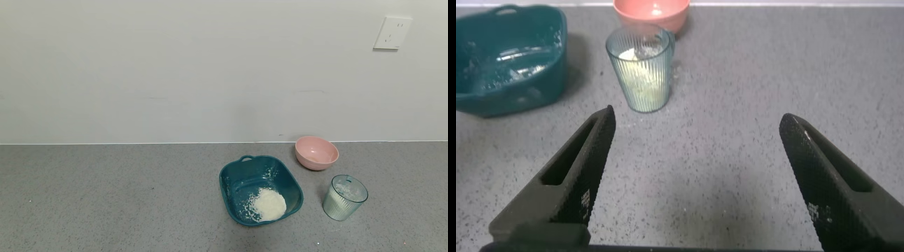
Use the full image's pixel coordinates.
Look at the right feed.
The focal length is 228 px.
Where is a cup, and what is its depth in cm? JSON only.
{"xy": [640, 69], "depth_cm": 28.9}
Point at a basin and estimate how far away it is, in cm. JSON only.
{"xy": [484, 98], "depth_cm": 29.5}
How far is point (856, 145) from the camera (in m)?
0.325
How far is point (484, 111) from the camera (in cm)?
32.8
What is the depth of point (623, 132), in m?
0.342
